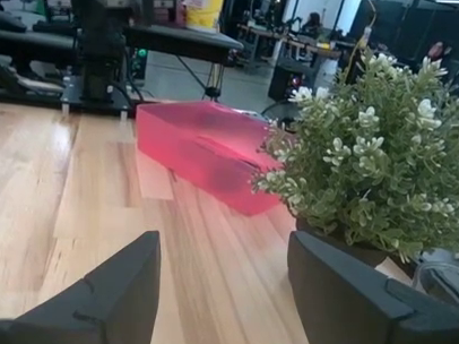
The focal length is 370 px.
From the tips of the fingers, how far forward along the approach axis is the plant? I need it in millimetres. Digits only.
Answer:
124
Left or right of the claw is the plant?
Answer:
right
